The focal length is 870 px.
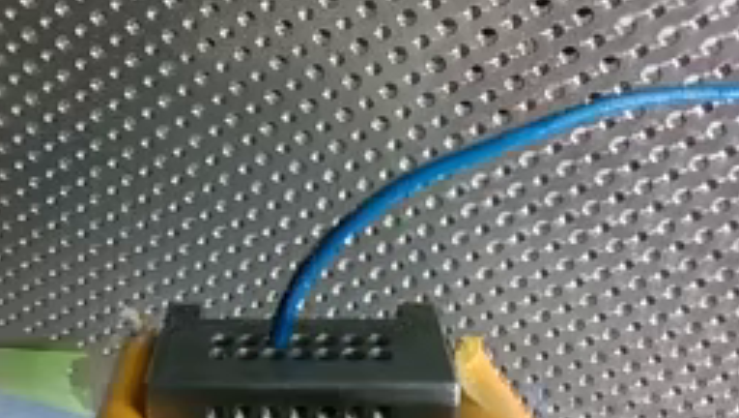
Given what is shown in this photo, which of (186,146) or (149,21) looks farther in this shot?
(186,146)

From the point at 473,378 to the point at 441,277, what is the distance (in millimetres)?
404

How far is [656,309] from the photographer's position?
1.691 feet

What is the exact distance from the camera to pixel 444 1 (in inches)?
17.07

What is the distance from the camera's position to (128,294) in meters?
0.573

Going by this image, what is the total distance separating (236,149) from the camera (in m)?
0.498

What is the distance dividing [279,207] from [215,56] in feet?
0.324

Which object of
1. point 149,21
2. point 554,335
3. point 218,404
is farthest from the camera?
point 554,335

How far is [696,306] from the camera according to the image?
511mm

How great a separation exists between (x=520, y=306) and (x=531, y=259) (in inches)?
1.35

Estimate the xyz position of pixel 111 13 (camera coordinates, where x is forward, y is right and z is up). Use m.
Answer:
(0.461, -0.138, 0.105)

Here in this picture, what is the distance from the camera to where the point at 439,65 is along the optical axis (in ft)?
1.495

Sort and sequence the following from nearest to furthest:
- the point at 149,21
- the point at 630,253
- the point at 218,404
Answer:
1. the point at 218,404
2. the point at 149,21
3. the point at 630,253

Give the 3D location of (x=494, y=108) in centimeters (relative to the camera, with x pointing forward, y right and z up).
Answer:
(46.1, 6.4, 5.1)

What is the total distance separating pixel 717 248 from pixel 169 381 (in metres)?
0.431

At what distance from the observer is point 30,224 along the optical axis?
552 mm

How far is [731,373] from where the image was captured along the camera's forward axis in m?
0.533

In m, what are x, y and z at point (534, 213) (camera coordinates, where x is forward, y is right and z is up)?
(0.493, 0.090, -0.003)

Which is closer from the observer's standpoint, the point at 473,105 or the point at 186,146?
the point at 473,105

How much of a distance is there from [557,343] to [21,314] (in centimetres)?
36.5

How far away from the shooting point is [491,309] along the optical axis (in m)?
0.534

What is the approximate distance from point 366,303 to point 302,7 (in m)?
0.193

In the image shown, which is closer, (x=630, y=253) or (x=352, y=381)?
(x=352, y=381)
